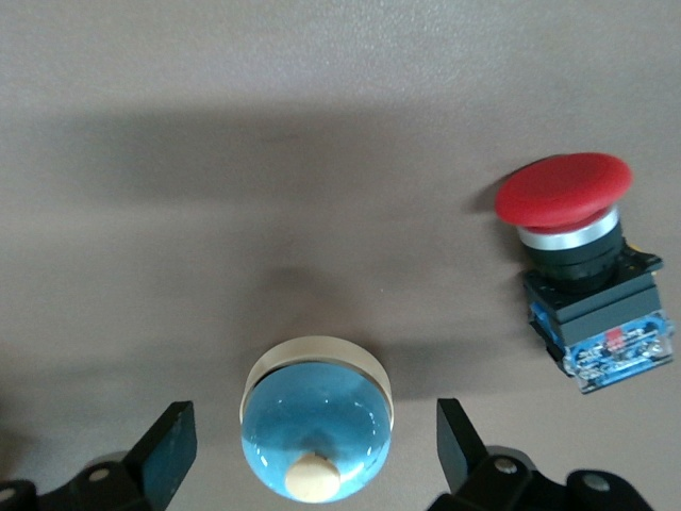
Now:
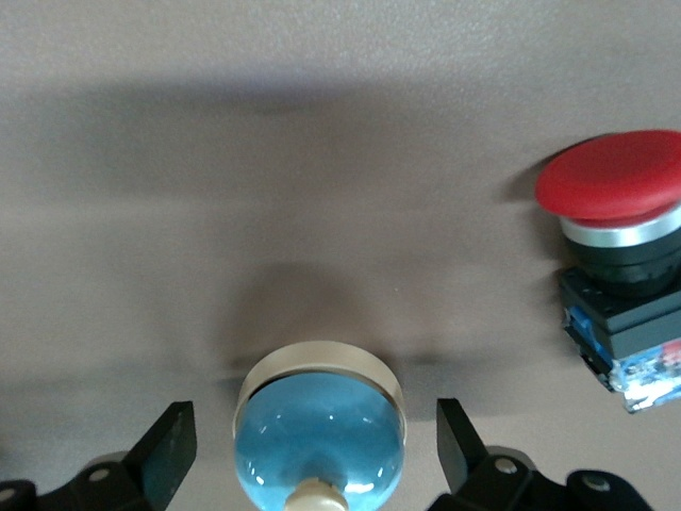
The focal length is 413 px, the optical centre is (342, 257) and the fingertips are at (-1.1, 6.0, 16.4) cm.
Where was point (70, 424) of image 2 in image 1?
[96, 413]
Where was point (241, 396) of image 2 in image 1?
[247, 385]
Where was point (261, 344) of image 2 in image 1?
[264, 339]
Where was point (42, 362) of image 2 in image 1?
[71, 357]
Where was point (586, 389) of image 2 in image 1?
[552, 377]
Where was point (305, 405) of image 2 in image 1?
[303, 391]
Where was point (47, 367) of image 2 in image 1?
[76, 362]
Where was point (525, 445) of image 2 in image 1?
[501, 429]
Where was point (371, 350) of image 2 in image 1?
[361, 344]
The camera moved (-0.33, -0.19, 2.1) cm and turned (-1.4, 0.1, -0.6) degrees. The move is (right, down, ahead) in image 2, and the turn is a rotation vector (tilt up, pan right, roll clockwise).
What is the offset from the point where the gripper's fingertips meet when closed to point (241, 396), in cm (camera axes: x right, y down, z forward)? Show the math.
Same point in image 1: (247, 385)
Lens distortion: small
With the camera's turn undone = (247, 385) rotated by (1.4, -0.1, 0.6) degrees = (246, 373)
Disparity in y = 373 - 396 = -23 px
Pixels from centre = 373 - 257 = 116 px
Depth = (focal length × move down - pixels from centre × move ahead) / disparity = (413 × (-0.19) - 116 × 2.1) / (-23) = (-78.47 - 243.6) / (-23) = -322.07 / (-23) = 14.0 cm
Right of the camera = (x - centre x) × depth / focal length = (241 - 342) × 14.0 / 413 = -3.4 cm
Down from the camera = (y - centre y) × depth / focal length = (396 - 257) × 14.0 / 413 = 4.7 cm
Offset = (right, down, depth) - fingertips = (-3.4, 4.7, 14.0) - (-1.1, 6.0, 16.4) = (-2.3, -1.3, -2.4) cm
Would closing now pinch that exact spot? maybe
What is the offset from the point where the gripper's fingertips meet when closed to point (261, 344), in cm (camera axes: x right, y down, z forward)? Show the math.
Same point in image 1: (264, 339)
Lens distortion: small
With the camera's turn undone = (264, 339) rotated by (1.4, -0.1, 0.6) degrees = (263, 328)
Disparity in y = 328 - 344 = -16 px
Pixels from centre = 328 - 257 = 71 px
Depth = (focal length × move down - pixels from centre × move ahead) / disparity = (413 × (-0.19) - 71 × 2.1) / (-16) = (-78.47 - 149.1) / (-16) = -227.57 / (-16) = 14.2 cm
Right of the camera = (x - centre x) × depth / focal length = (261 - 342) × 14.2 / 413 = -2.8 cm
Down from the camera = (y - centre y) × depth / focal length = (344 - 257) × 14.2 / 413 = 3.0 cm
Offset = (right, down, depth) - fingertips = (-2.8, 3.0, 14.2) - (-1.1, 6.0, 16.4) = (-1.7, -3.0, -2.2) cm
Would closing now pinch that exact spot? no
